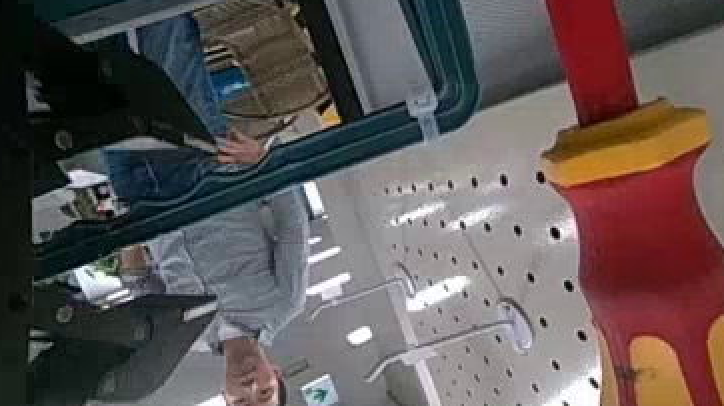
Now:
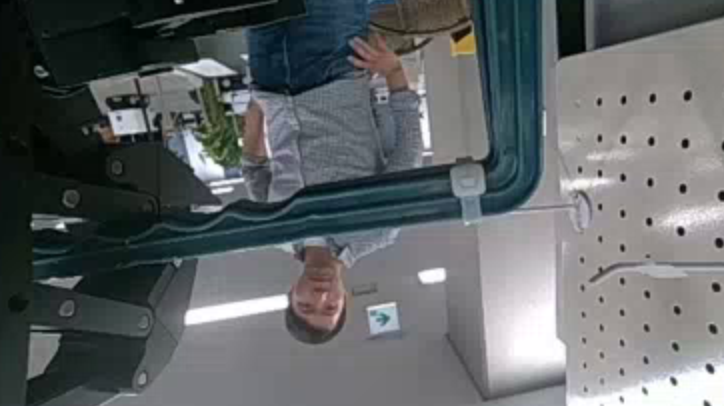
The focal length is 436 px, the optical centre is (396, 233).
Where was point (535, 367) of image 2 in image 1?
hidden
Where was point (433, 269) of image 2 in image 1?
[358, 328]
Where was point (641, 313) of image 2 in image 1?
[469, 365]
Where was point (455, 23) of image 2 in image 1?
[313, 99]
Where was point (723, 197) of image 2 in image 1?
[475, 266]
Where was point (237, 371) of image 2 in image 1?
out of view
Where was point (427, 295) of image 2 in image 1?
[358, 356]
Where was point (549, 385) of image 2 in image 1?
out of view
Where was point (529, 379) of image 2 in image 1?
out of view
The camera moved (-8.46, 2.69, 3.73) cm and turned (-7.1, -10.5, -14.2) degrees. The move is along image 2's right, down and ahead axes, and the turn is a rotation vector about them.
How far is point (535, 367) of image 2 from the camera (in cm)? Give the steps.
Same point in image 1: hidden, so can't triangulate
Depth by eye: about 259.2 cm
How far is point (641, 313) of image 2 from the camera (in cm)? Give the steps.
Same point in image 1: (469, 365)
Lens distortion: small
Without the rotation = (469, 365) rotated by (7.1, 10.5, 14.2) degrees = (521, 336)
Disparity in x = 521 - 641 = -120 px
Pixels from centre = 521 - 396 = 125 px
Depth = (focal length * move right - pixels from centre * move ahead) / disparity = (436 * (-8.46) - 125 * 3.73) / (-120) = (-3688.56 - 466.25) / (-120) = -4154.81 / (-120) = 34.6 cm
